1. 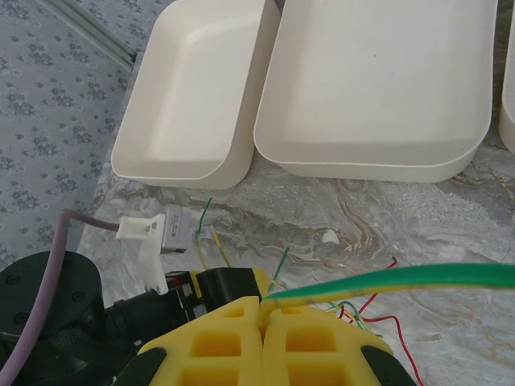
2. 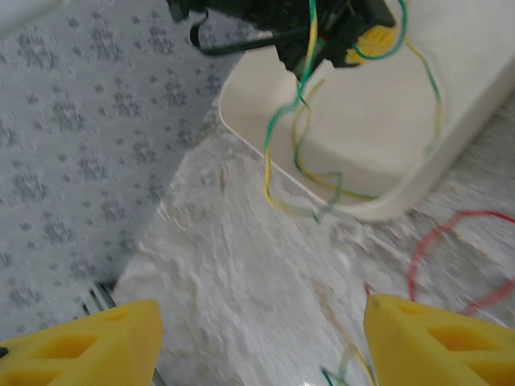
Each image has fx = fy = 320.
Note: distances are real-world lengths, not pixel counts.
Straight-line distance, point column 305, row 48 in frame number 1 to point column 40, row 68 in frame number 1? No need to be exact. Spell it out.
fifty-four centimetres
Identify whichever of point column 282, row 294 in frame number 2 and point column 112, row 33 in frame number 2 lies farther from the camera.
point column 112, row 33 in frame number 2
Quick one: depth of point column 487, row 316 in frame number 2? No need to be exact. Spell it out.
twenty-three centimetres
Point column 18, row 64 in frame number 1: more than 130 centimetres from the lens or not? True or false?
false
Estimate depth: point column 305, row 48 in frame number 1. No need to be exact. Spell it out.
fifty centimetres
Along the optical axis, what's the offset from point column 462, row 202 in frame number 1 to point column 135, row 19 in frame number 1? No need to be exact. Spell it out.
thirty-five centimetres
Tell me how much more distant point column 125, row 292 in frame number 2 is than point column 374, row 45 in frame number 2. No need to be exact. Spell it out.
twenty-three centimetres
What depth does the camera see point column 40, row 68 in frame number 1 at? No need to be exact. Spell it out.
sixty-four centimetres
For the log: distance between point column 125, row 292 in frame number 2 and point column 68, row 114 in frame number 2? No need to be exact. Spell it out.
twenty-nine centimetres
